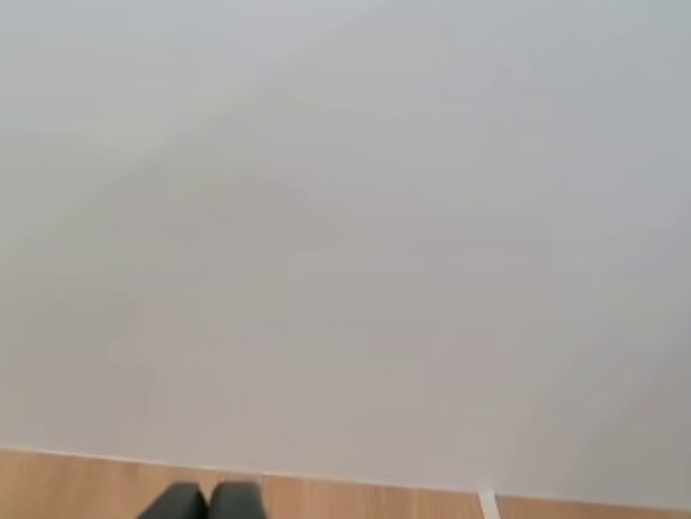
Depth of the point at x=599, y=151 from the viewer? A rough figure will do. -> Roughly 50 cm
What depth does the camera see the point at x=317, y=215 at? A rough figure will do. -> Roughly 51 cm
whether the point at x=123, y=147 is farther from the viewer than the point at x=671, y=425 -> No
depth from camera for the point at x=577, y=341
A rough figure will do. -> Roughly 55 cm
